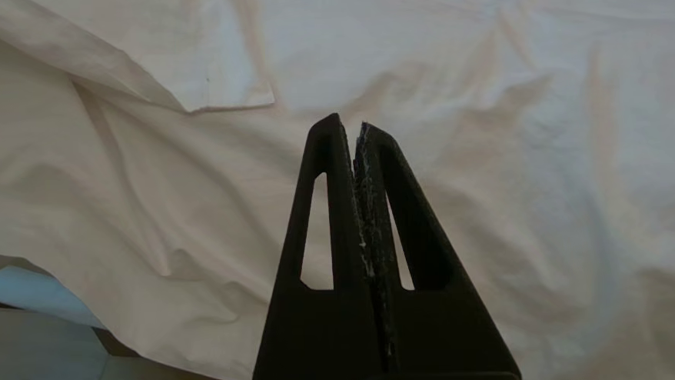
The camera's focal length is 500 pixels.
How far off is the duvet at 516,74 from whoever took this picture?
Around 36.8 cm.
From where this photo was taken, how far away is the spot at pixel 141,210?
Around 36.8 cm.
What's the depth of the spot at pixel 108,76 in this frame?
Around 31.9 cm.
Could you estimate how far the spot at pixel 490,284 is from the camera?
Around 38.7 cm.
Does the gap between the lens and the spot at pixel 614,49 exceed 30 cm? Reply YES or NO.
YES.
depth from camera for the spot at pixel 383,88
Around 35.9 cm.
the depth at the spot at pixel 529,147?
Around 36.4 cm.
